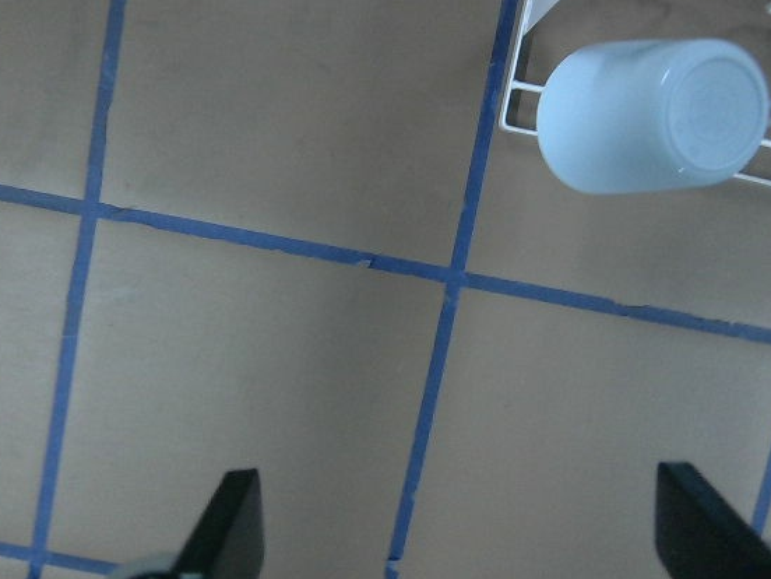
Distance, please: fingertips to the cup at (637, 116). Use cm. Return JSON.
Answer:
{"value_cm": 16.9}
